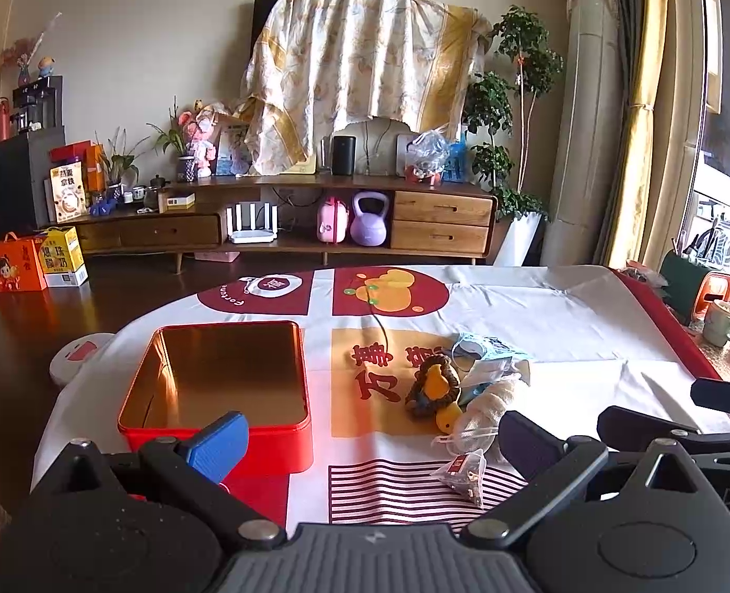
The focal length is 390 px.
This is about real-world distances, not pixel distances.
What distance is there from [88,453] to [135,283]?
6.775 feet

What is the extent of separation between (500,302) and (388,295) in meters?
0.209

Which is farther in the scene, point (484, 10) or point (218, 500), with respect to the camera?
point (484, 10)

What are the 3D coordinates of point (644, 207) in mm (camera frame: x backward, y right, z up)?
(-1565, 1391, 472)

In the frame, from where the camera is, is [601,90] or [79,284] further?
[79,284]

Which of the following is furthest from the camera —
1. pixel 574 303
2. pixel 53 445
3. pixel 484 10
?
pixel 484 10

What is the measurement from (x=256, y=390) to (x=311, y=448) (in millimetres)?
131

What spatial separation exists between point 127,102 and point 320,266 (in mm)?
1521

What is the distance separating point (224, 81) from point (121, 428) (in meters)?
2.023

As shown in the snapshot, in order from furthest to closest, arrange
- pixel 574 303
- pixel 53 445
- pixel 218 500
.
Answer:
1. pixel 574 303
2. pixel 53 445
3. pixel 218 500

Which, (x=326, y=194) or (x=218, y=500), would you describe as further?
(x=326, y=194)

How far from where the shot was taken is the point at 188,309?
608 millimetres

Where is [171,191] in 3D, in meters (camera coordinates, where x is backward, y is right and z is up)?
(-1.742, -0.964, 0.536)

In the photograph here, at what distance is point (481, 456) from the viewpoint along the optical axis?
0.313 meters

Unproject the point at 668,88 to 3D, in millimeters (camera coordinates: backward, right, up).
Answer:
(-1294, 1492, 1078)

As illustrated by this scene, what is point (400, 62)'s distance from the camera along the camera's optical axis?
170.6 centimetres

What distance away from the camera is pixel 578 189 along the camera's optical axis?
5.835 ft

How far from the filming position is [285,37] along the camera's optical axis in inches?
63.88

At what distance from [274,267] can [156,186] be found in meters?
0.789

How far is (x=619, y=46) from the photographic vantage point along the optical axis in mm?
1371

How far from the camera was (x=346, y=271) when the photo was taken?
30.77 inches

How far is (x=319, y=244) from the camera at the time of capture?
6.305 feet

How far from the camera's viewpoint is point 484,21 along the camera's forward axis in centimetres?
163.7
